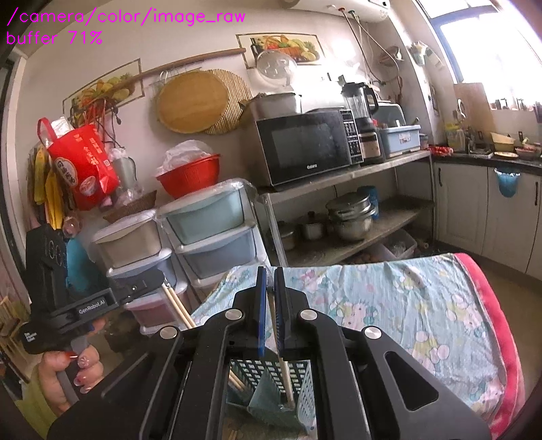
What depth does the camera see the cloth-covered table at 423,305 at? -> 325 millimeters.
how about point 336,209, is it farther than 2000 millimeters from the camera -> No.
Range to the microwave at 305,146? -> 768 millimeters.
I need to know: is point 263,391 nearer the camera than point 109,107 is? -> Yes.
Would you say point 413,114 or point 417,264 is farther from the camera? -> Point 413,114.
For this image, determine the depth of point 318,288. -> 510 millimeters.
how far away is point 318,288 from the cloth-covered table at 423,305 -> 273 millimeters.
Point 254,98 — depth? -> 707 millimeters.
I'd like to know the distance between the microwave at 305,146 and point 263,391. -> 780 millimeters.
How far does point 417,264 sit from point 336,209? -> 522 millimeters.
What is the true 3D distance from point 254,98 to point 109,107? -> 828 millimeters.
